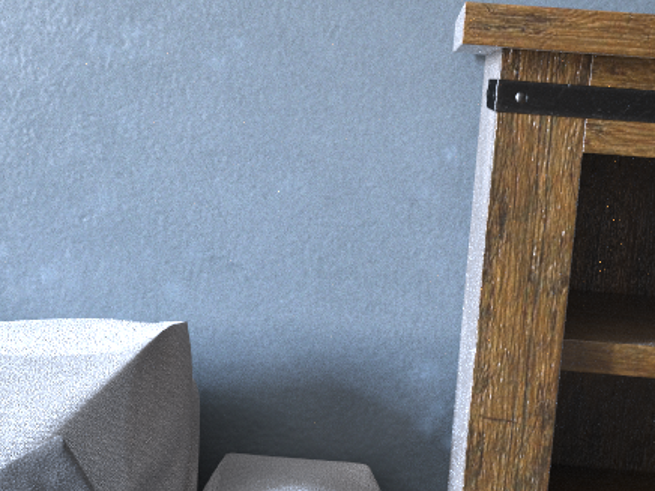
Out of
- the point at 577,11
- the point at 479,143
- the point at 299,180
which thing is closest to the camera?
the point at 577,11

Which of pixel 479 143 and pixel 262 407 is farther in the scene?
pixel 262 407

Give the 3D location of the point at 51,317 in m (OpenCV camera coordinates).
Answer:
(-0.37, 0.10, 1.80)

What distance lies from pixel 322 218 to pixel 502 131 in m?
0.49

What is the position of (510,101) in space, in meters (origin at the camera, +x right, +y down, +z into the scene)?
(0.18, -0.14, 1.30)

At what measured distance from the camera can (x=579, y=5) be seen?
66.9 inches

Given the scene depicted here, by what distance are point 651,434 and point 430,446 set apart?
0.95 feet

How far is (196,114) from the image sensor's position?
1752 mm

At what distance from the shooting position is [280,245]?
5.79 ft

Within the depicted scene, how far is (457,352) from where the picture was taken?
1.76m

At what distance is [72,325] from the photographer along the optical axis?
157 centimetres

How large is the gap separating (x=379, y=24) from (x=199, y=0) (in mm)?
234

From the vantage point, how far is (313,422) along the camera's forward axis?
5.88ft

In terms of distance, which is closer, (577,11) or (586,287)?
(577,11)

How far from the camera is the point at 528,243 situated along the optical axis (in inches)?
51.8

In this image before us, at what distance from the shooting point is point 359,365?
178 centimetres

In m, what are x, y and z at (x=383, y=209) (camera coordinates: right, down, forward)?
(0.07, -0.05, 1.75)

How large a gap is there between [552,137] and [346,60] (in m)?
0.49

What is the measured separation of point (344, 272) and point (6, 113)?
493 mm

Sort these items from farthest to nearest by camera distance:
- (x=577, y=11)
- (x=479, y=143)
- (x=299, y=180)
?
(x=299, y=180) → (x=479, y=143) → (x=577, y=11)

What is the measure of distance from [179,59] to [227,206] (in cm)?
20

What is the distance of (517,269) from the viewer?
132cm

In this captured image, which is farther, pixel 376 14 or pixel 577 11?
pixel 376 14
